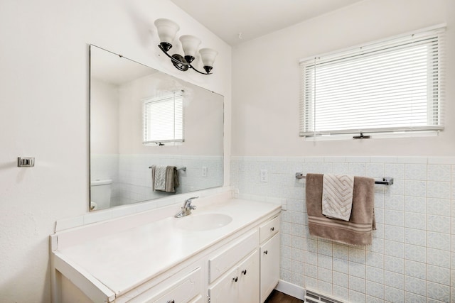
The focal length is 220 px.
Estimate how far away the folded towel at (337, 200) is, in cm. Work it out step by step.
Edge pixels: (337, 174), (337, 219)
Actual size ≈ 32.8 cm
Apparent size = 219 - 174 = 45 px
Depth = focal length * actual size / apparent size = 220 * 32.8 / 45 = 160.4 cm
